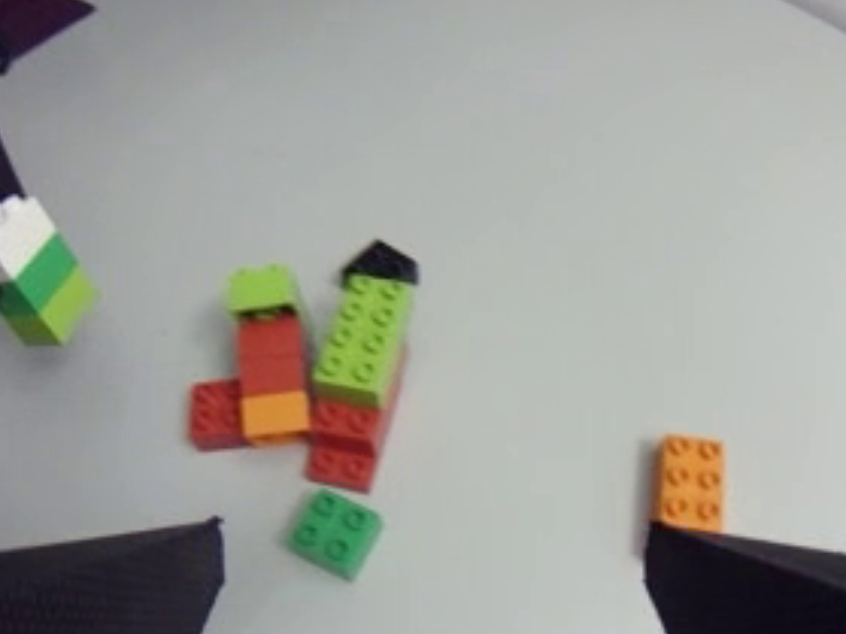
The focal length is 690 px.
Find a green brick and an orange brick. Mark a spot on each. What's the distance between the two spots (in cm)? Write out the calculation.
Green brick: pixel (332, 538), depth ≈ 29.7 cm
Orange brick: pixel (689, 499), depth ≈ 30.4 cm
Difference in the image plane ≈ 16.5 cm
Depth difference = 30.4 - 29.7 = 0.7 cm
Distance = √(difference in the image plane² + depth difference²) = √(16.5² + 0.7²) = 16.5 cm
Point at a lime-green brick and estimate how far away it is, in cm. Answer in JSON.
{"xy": [40, 326], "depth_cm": 25.4}
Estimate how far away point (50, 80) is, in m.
0.555
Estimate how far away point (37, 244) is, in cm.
24.3
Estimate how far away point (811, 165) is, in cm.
46.0
